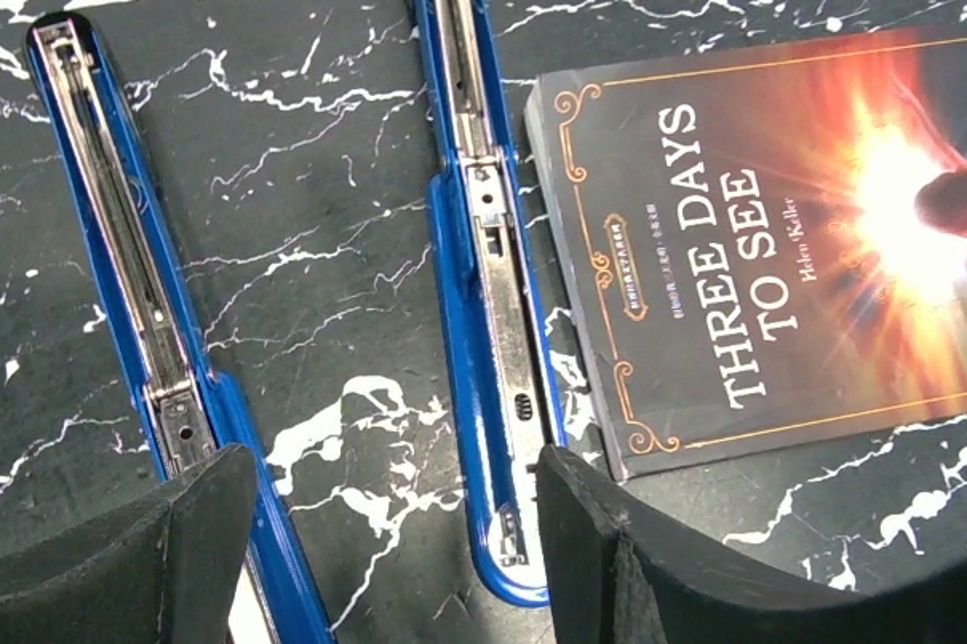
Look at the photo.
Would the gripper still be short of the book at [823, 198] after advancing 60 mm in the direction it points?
Yes.
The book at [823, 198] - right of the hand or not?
Yes.
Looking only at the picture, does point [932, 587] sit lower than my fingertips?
Yes.
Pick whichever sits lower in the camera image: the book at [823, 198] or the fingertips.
The fingertips.
